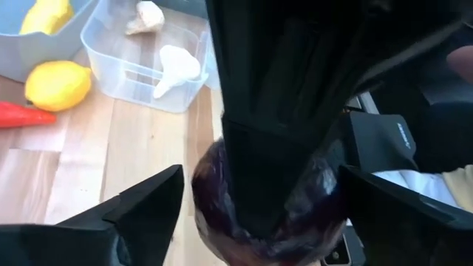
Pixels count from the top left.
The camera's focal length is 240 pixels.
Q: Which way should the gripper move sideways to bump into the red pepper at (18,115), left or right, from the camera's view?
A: left
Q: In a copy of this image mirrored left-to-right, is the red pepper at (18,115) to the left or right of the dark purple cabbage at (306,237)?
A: right
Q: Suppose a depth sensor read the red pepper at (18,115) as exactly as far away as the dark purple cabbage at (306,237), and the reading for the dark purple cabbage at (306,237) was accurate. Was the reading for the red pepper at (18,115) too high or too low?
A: too low
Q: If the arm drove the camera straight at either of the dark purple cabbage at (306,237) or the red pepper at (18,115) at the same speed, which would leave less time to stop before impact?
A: the dark purple cabbage
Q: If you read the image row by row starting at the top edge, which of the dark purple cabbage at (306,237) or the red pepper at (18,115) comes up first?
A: the red pepper
